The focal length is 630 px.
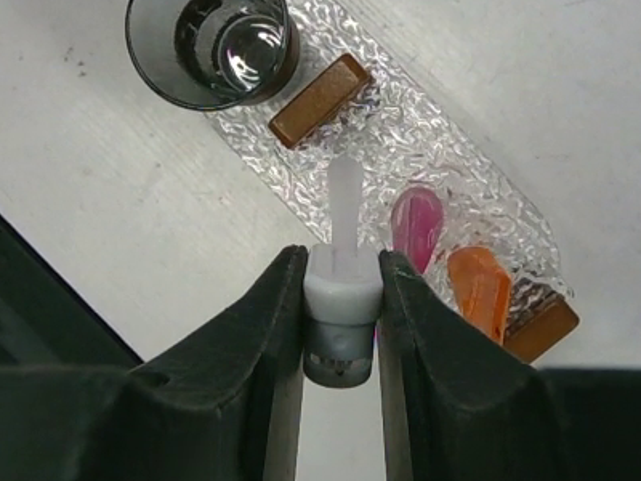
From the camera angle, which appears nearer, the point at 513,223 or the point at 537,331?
the point at 537,331

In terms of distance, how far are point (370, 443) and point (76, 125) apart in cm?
30.0

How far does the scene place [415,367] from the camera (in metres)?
0.08

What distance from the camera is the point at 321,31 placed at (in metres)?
0.40

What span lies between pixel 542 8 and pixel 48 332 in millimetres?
406

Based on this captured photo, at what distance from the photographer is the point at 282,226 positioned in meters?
0.43

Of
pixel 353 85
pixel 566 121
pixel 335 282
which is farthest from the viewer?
pixel 566 121

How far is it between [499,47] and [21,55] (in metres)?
0.33

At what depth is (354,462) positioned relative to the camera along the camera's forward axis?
0.45 m

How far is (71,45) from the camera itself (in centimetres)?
43.3

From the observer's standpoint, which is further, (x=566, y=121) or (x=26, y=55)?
(x=26, y=55)

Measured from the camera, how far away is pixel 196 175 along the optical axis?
1.425 feet

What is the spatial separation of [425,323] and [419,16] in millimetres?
342

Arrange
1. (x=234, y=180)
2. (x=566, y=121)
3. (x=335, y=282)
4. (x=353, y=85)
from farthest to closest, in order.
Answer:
1. (x=234, y=180)
2. (x=566, y=121)
3. (x=353, y=85)
4. (x=335, y=282)

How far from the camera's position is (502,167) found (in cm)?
40.3

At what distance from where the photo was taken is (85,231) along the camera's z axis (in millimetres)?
453

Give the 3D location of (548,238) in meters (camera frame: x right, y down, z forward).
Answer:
(0.149, -0.002, 0.404)

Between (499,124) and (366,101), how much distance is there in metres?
0.09

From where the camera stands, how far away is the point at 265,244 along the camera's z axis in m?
0.43

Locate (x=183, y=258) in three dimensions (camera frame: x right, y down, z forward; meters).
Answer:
(-0.094, 0.012, 0.445)

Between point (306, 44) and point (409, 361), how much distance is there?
0.35 meters

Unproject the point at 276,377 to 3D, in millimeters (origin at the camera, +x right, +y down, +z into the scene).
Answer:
(-5, 16, 76)

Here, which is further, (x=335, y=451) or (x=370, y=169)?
(x=335, y=451)
